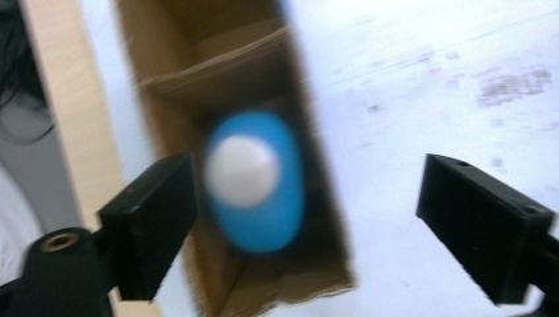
Find the real distance, not the image one, between the surface at (355, 89) and the surface at (429, 291). I need it in centimetres. ~23.7 centimetres.
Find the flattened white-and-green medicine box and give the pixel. This photo doesn't show any flattened white-and-green medicine box.
box visible? Yes.
